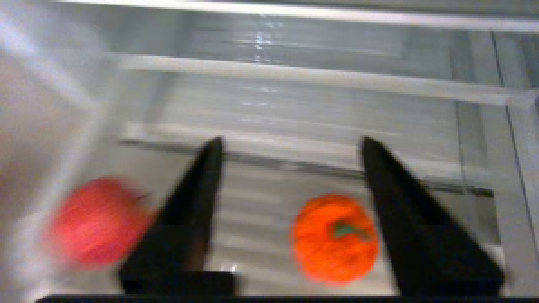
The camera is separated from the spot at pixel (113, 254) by 9 inches.
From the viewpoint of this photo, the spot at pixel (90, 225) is 9 inches away.
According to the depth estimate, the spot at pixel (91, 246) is 9 inches from the camera.
